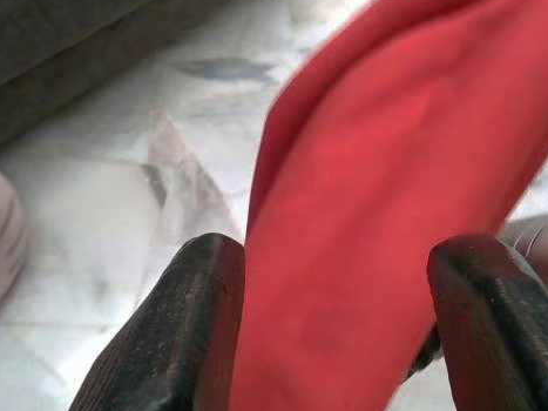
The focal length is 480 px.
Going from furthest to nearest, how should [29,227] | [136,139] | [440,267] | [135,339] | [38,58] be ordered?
[136,139] → [29,227] → [38,58] → [440,267] → [135,339]

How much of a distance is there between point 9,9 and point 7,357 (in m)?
0.451

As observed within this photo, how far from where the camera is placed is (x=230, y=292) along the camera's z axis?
79 millimetres

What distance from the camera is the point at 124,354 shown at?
63 mm

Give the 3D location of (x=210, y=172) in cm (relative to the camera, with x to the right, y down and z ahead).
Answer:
(-11.2, -6.0, 86.8)

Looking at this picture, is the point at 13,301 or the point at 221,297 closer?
the point at 221,297

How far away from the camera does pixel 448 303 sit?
0.086 metres

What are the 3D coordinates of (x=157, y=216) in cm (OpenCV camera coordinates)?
(-19.3, 1.9, 81.4)

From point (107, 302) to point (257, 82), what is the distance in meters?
0.514

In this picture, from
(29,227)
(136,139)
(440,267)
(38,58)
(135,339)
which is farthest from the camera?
(136,139)

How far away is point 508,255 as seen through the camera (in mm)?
81

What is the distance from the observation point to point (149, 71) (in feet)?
3.113

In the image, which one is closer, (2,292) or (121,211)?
(2,292)

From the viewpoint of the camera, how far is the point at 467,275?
0.259ft

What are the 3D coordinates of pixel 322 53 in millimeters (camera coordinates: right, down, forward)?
(26, -82, 258)

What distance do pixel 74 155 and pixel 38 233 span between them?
0.505ft

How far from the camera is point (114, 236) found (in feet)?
2.577

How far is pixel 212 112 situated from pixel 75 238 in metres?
0.341

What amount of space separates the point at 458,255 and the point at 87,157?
0.844m

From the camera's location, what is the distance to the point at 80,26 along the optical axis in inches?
26.70

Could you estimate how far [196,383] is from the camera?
5.9 cm
